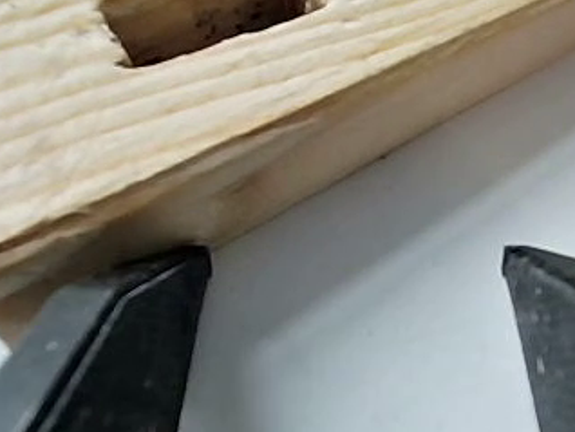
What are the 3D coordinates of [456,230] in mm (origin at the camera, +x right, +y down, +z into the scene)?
(37, 3, 115)

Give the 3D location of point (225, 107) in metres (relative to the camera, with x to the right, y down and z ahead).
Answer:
(-0.009, -0.016, 0.086)

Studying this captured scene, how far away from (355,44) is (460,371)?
63mm

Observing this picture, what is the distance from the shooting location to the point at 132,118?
84 mm

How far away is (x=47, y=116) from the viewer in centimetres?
8.3

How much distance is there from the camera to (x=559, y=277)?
74mm

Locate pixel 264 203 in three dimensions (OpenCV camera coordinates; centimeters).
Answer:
(-0.4, -0.2, 10.4)

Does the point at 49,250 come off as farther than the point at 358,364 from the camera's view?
No

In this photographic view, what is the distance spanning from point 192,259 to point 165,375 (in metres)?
0.020

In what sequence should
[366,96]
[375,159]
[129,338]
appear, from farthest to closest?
[375,159]
[366,96]
[129,338]

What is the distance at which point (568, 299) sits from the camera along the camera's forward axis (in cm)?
7.0

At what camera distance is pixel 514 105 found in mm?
135

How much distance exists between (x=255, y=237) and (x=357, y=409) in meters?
0.038

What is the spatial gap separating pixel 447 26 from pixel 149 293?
2.79 inches

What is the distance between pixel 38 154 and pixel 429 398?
0.241 feet

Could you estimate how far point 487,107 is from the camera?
0.436 ft

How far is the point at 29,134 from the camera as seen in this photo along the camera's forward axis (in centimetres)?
8.1

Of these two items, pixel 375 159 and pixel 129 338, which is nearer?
pixel 129 338

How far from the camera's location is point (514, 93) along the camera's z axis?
5.38 inches

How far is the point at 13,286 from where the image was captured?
0.079 m

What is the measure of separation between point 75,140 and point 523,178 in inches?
3.72

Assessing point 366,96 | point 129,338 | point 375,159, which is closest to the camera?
point 129,338
